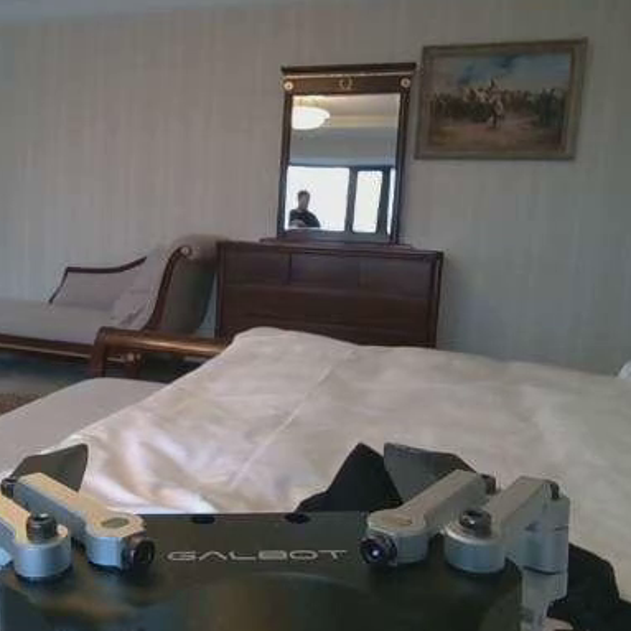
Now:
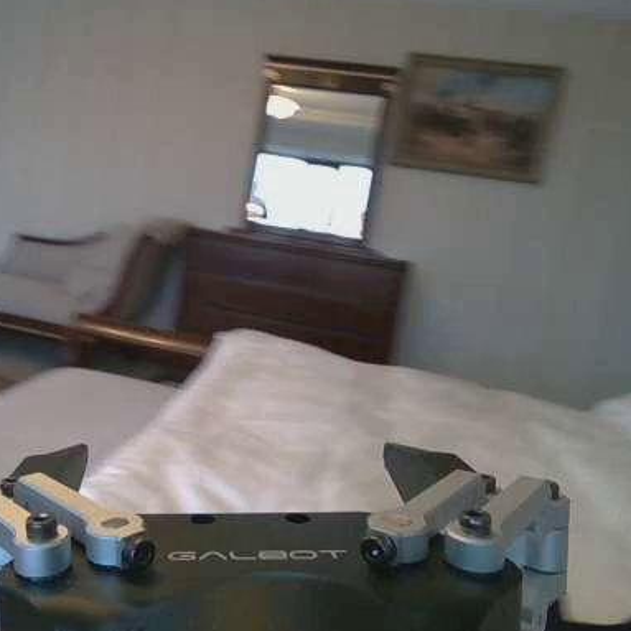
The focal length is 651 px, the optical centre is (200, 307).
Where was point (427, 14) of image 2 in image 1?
[436, 6]
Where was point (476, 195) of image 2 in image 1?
[508, 178]
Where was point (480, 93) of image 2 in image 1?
[499, 76]
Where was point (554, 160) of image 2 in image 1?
[586, 133]
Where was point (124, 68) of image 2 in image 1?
[149, 99]
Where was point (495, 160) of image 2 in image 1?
[523, 141]
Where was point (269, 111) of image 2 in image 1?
[294, 123]
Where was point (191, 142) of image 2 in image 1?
[220, 161]
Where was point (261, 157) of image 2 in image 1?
[290, 168]
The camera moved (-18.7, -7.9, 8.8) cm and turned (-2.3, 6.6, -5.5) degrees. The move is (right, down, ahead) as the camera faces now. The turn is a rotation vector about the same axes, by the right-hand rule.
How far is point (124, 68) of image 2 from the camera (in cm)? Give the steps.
Match in image 1: (149, 99)
Lens distortion: small
Corrected for the turn = (149, 99) rotated by (2.3, -6.6, 5.5) degrees = (94, 59)
Disparity in x = 94 - 124 = -30 px
Pixels from centre = 94 - 200 = -106 px
Depth = (focal length * move right - pixels from centre * move ahead) / disparity = (651 * (-18.7) - (-106) * 8.8) / (-30) = (-12173.7 - (-932.8)) / (-30) = -11240.9 / (-30) = 374.7 cm
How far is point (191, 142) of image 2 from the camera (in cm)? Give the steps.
Match in image 1: (220, 161)
Lens distortion: small
Corrected for the turn = (220, 161) rotated by (2.3, -6.6, 5.5) degrees = (160, 132)
Disparity in x = 160 - 191 = -31 px
Pixels from centre = 160 - 200 = -40 px
Depth = (focal length * move right - pixels from centre * move ahead) / disparity = (651 * (-18.7) - (-40) * 8.8) / (-31) = (-12173.7 - (-352)) / (-31) = -11821.7 / (-31) = 381.3 cm
